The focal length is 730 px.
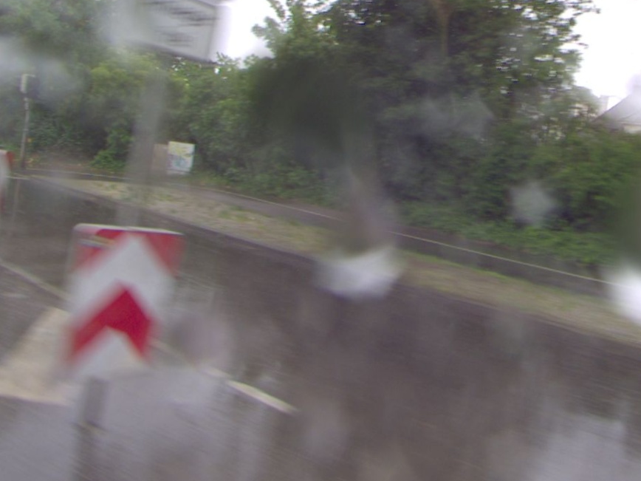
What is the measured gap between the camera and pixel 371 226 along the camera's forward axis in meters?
17.5

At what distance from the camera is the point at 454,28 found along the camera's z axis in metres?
19.1

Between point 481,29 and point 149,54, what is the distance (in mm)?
15641

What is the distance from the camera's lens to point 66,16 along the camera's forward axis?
3663 millimetres

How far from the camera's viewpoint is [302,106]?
27108 mm

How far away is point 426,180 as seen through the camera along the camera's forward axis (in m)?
19.5

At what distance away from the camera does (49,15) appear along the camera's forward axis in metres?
3.62

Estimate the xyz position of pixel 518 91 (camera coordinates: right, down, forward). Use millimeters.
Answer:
(5373, -3880, 19041)

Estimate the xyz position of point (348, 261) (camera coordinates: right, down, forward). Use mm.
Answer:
(477, 317, 11613)

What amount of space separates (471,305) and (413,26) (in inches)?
461

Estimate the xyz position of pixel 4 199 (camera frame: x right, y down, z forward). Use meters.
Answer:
(-3.12, -0.42, 7.94)

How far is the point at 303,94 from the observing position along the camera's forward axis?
85.9 ft

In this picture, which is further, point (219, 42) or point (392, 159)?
point (392, 159)

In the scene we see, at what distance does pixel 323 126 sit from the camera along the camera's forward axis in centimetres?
2720

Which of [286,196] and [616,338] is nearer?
[616,338]

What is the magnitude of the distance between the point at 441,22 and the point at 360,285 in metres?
10.5

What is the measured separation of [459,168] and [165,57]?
14.6 meters

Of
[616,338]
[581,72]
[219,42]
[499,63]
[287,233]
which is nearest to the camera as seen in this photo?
[219,42]

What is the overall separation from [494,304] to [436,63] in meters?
11.0

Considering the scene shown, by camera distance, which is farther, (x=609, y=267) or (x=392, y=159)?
(x=392, y=159)

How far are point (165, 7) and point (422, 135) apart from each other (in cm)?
1645

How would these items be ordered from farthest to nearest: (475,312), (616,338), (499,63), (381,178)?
(381,178) → (499,63) → (475,312) → (616,338)

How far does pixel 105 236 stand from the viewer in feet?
12.5
